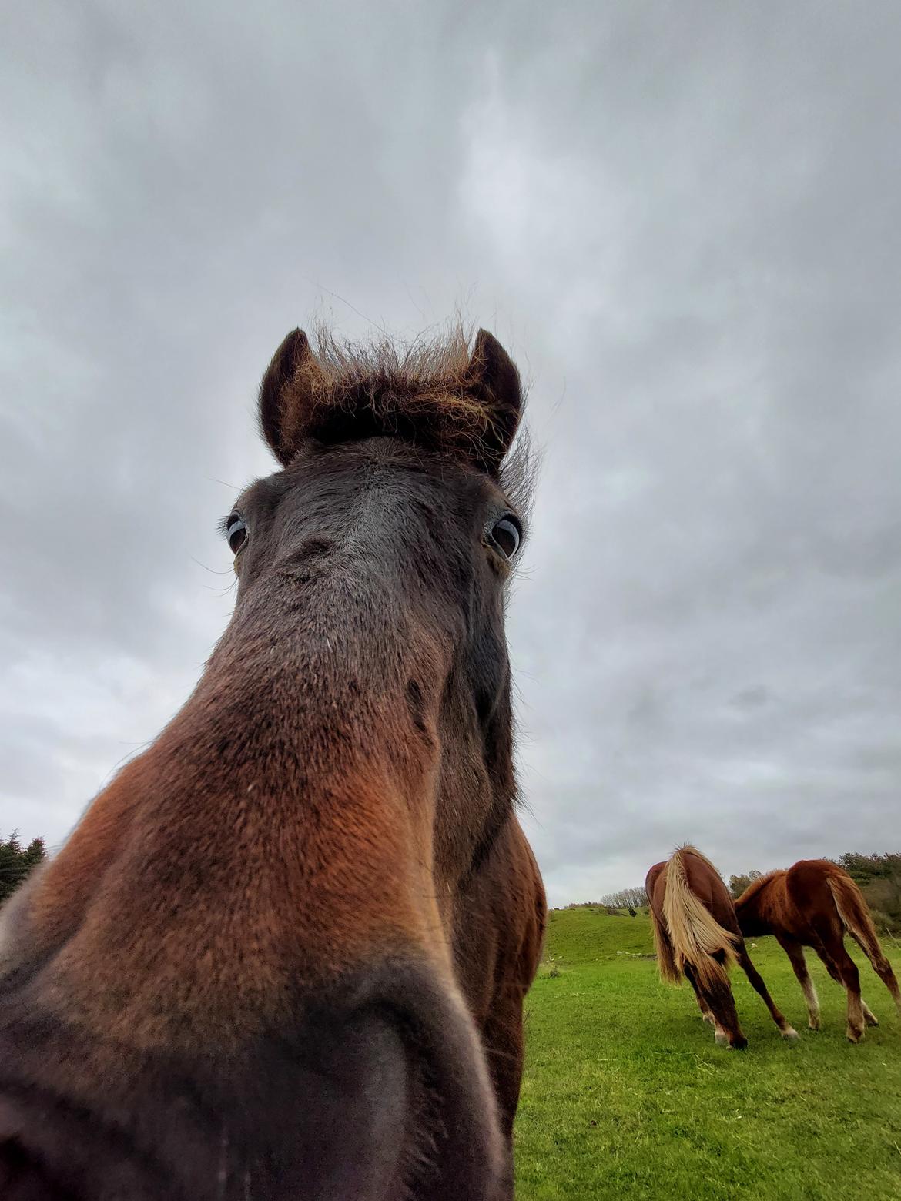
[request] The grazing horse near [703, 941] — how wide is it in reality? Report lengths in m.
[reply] I'd say 0.54 m.
